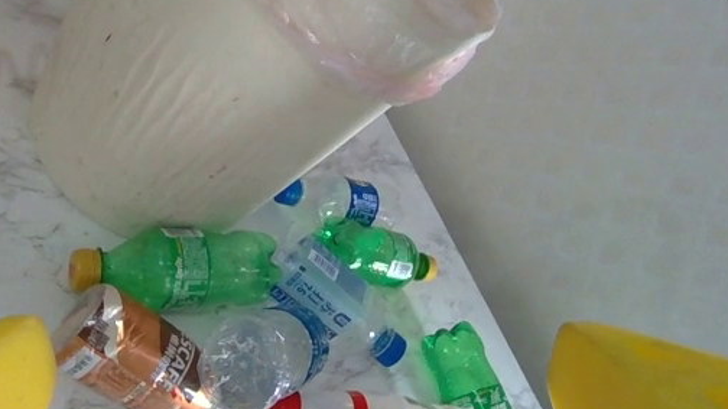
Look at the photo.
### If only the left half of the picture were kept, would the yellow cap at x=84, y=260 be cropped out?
no

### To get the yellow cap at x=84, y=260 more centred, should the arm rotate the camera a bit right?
no

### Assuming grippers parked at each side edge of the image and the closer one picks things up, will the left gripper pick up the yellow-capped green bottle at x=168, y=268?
yes

